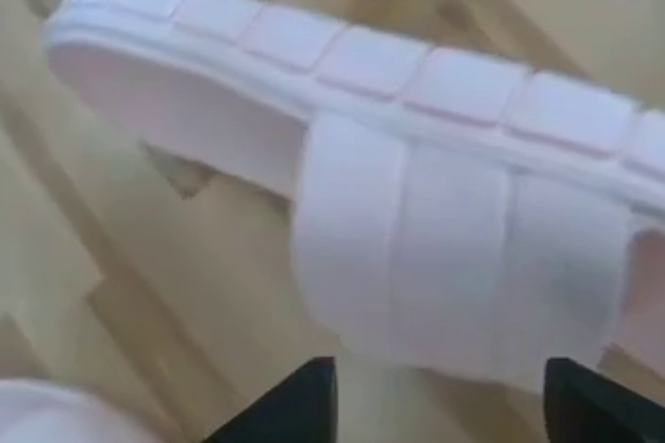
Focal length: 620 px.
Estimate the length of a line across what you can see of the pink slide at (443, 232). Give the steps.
True size ≈ 7.6 cm
Edge pixels: (411, 364), (486, 56)
Apparent size = √((486 - 411)² + (364 - 56)²) = 317 px
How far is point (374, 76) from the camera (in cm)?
13.9
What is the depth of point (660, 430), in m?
0.075
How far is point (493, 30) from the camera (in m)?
0.230
